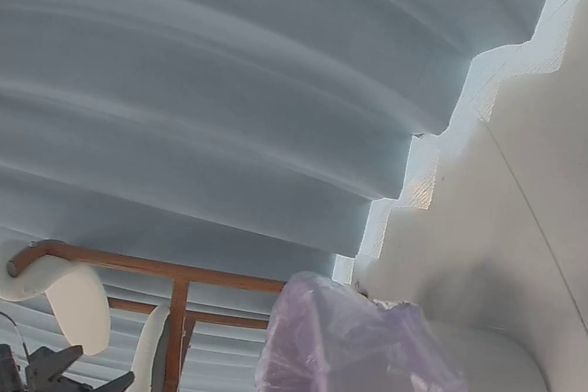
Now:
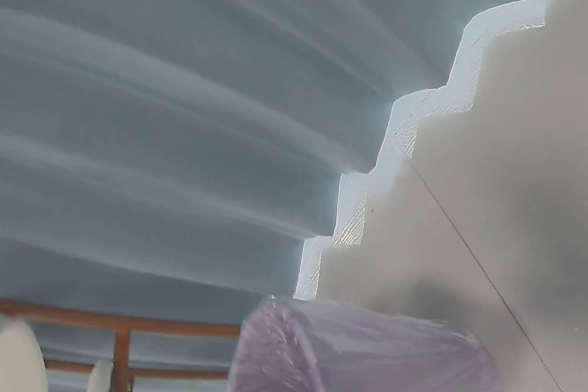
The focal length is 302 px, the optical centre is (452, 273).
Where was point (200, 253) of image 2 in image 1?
[264, 207]
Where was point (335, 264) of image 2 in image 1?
[400, 228]
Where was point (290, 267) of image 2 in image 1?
[356, 226]
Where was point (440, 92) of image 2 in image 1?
[523, 49]
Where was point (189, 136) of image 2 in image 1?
[251, 90]
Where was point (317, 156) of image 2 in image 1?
[387, 113]
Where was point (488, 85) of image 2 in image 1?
[583, 43]
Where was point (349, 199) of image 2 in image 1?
[419, 161]
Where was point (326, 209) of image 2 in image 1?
[393, 170]
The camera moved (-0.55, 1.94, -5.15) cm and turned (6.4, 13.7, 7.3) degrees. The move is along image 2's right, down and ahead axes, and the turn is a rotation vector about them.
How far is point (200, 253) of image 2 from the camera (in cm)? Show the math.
Match in image 1: (264, 207)
Lens distortion: too large to triangulate
Estimated depth ≈ 50.6 cm
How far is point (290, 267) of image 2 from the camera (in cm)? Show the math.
Match in image 1: (356, 226)
Lens distortion: too large to triangulate
Estimated depth ≈ 66.6 cm
